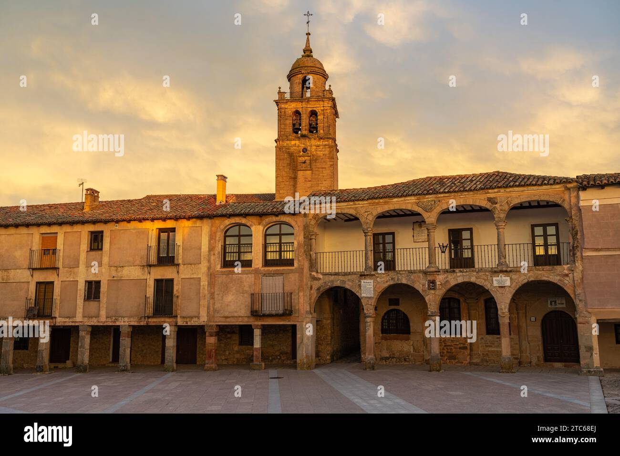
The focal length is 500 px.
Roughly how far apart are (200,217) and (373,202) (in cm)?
883

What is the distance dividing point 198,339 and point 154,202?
26.5 feet

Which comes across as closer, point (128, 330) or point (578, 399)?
point (578, 399)

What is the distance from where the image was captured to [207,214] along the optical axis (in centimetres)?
2533

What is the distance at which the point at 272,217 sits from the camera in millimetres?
25172

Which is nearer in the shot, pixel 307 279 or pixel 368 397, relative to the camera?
pixel 368 397

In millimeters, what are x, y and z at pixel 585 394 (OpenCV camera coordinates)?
(8866, 5341, 16078)

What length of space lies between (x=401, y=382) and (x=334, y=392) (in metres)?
3.28

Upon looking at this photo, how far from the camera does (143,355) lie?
92.3ft

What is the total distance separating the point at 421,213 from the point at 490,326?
6.65 m

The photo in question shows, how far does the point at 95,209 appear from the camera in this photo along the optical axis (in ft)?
93.4

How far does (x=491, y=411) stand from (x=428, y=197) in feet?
37.5

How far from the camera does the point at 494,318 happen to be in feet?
79.8

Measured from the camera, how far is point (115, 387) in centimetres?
2003

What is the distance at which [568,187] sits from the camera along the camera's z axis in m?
20.9

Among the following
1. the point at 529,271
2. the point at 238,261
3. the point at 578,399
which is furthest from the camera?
the point at 238,261

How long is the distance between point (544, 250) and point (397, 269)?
6.79 m

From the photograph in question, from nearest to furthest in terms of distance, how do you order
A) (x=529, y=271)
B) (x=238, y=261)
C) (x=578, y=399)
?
(x=578, y=399), (x=529, y=271), (x=238, y=261)

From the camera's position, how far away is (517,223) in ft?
77.9

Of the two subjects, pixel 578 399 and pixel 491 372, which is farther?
pixel 491 372

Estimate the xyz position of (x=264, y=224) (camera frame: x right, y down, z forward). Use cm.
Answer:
(-227, -16, 2522)

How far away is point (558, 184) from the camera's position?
826 inches

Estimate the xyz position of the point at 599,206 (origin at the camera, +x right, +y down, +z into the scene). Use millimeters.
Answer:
(11780, -863, 20344)
